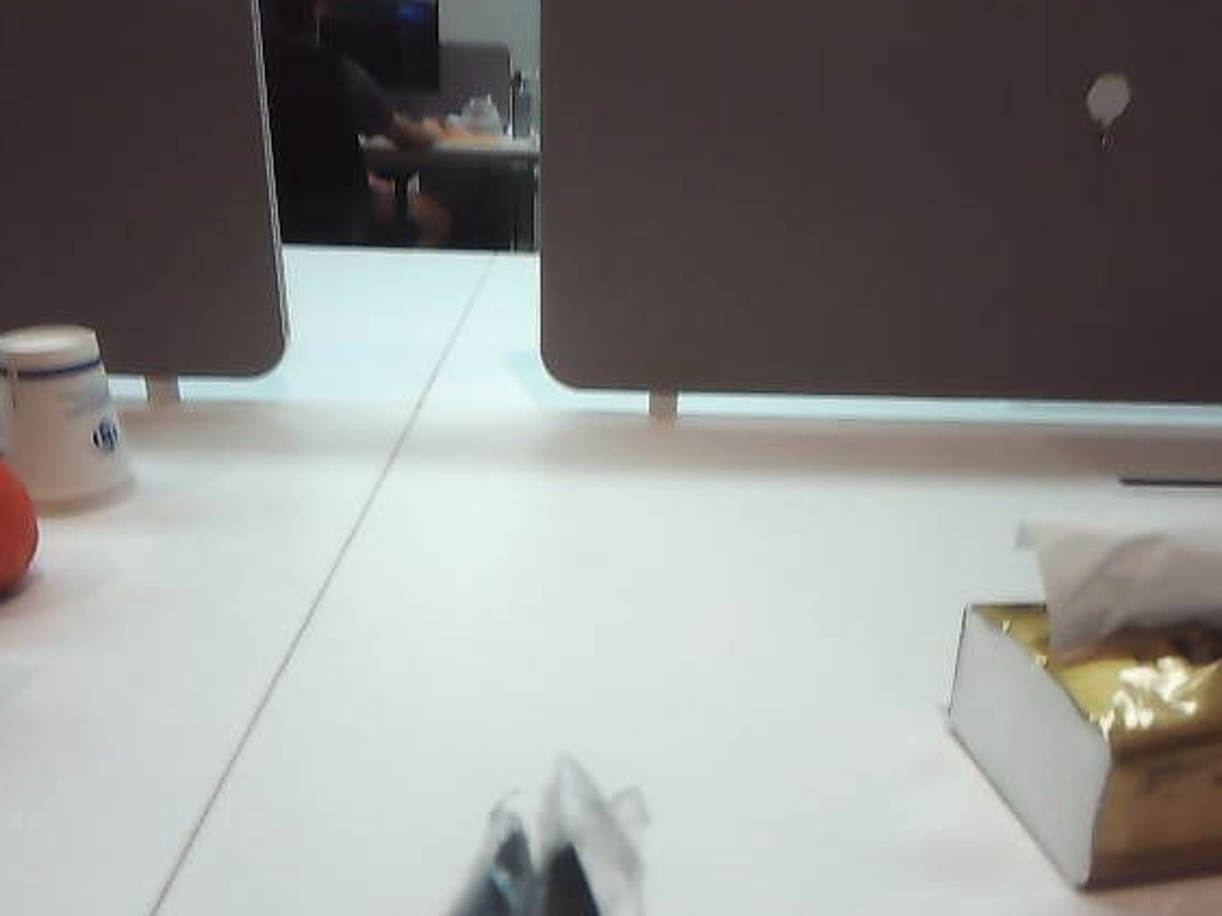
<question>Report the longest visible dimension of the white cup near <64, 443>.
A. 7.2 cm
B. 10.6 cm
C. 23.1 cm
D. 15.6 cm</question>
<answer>B</answer>
